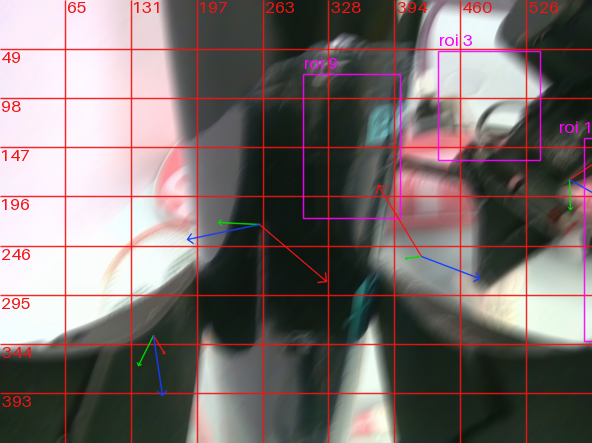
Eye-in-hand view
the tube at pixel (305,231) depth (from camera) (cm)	9.5
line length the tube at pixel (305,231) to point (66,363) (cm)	5.8
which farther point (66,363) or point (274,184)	point (274,184)
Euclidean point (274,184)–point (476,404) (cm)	6.3
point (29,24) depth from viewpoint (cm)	44.4
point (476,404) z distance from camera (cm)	6.9
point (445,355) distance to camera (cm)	8.2
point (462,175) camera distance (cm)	29.4
